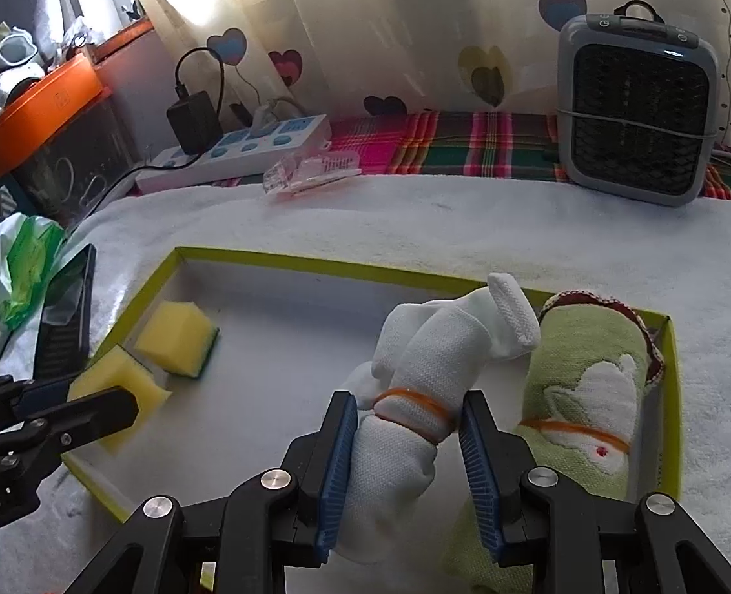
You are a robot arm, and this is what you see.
Looking at this photo, what's the depth of the small grey heater near x=636, y=109 in inches? Answer in JSON.

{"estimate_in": 7.5}

I'd like the distance from the camera to the rolled green towel near x=584, y=399. Measure in inches. Answer in JSON.

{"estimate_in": 4.2}

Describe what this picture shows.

A black gripper with blue pads reaches into a shallow box holding rolled cloths and yellow sponges, with a power strip and a grey heater-like device in front of a heart-patterned curtain behind it.

Give the depth of the tray near x=342, y=265 relative to the camera. Measure in inches. Answer in JSON.

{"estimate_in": 7.4}

Tell me the distance from the viewpoint to the spot at pixel x=137, y=163. Measure in inches. Answer in JSON.

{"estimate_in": 22.2}

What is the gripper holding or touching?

The gripper has a rolled white cloth tied with an orange band between its jaws.

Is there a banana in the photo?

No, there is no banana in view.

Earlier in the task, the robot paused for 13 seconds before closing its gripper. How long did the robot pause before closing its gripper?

13 seconds

